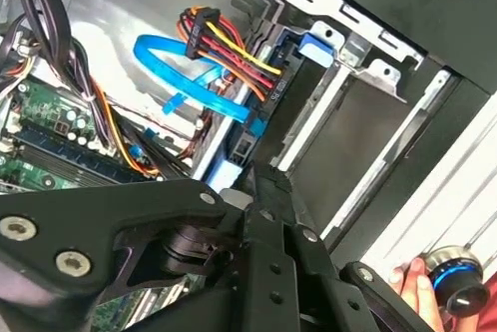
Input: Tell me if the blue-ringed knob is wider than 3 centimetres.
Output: Yes.
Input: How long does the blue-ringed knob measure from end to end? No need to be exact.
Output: 8 centimetres.
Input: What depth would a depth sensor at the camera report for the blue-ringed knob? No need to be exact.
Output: 42 centimetres.
